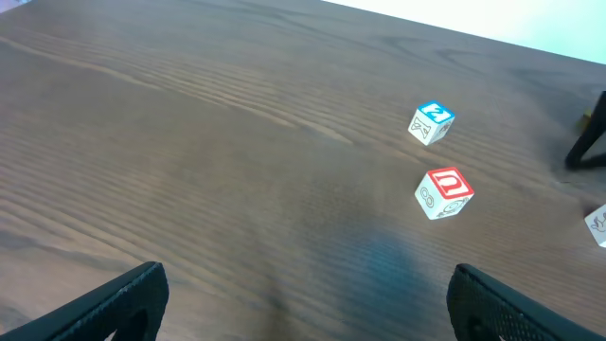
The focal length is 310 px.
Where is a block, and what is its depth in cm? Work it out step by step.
Location: (445, 190)
Edge pixels: (422, 206), (464, 178)
Span in pixels = √((464 - 422)² + (206 - 178)²) = 50 px
Real span ≈ 4.2 cm
Distance = focal length × real span / span in pixels = 310 × 4.2 / 50 = 26.0 cm
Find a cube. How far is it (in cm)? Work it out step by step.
Location: (434, 117)
Edge pixels: (419, 139), (442, 106)
Span in pixels = √((442 - 419)² + (139 - 106)²) = 40 px
Real span ≈ 4.1 cm
Distance = focal length × real span / span in pixels = 310 × 4.1 / 40 = 31.8 cm
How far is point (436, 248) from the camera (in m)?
0.25
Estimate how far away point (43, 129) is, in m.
0.29
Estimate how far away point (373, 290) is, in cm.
21.9
